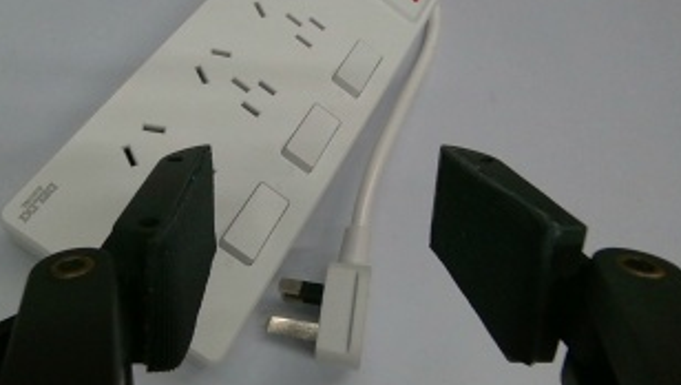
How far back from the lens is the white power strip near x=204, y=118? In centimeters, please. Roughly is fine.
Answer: 18
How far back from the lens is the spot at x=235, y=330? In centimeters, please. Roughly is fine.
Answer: 16
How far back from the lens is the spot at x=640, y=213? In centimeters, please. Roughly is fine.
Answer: 30
